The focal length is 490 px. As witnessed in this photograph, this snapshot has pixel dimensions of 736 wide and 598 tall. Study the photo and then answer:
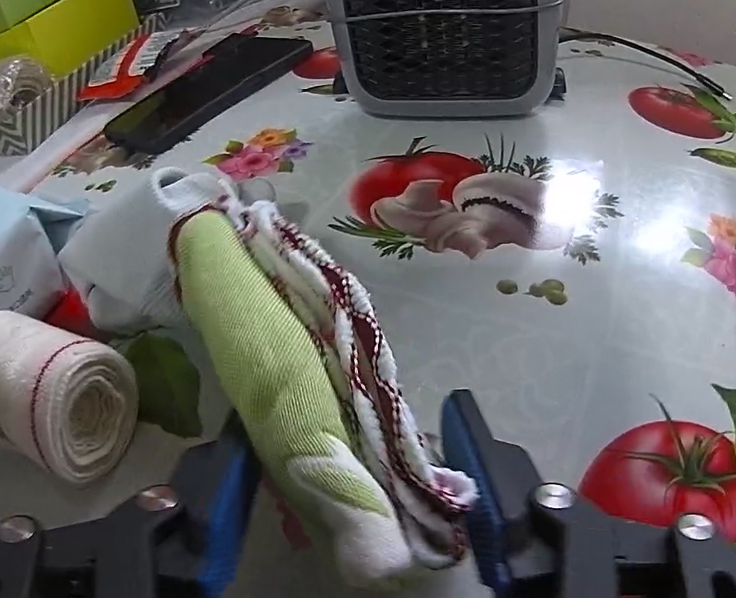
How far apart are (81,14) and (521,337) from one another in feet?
1.574

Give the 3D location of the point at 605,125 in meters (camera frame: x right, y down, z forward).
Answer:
(0.133, -0.095, 0.241)

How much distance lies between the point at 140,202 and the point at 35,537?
113mm

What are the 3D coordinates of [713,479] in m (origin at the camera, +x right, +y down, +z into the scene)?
(0.105, 0.056, 0.115)

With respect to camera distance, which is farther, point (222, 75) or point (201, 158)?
point (222, 75)

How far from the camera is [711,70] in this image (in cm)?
28.3

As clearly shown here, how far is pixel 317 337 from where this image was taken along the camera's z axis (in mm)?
105

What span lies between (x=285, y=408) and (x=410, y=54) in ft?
0.648

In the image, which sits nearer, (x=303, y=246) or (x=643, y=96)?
(x=303, y=246)

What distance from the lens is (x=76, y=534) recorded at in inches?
2.70

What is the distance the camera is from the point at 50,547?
64 mm

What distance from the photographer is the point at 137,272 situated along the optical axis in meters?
0.150

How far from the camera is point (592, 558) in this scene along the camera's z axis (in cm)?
6.3

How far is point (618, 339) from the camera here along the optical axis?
15.3cm

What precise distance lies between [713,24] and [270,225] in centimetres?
50.3

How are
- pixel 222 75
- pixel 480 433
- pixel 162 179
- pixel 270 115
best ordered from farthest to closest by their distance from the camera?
pixel 222 75, pixel 270 115, pixel 162 179, pixel 480 433

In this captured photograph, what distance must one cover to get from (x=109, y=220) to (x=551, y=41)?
0.216 m

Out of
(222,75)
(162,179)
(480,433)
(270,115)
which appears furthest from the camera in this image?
(222,75)

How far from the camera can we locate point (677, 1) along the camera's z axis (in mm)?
352

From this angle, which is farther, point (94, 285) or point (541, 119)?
point (541, 119)

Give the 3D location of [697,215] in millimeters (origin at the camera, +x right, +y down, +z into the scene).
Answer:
(151, -36, 187)

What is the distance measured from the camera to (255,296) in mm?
109

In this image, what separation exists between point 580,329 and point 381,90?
0.527 ft
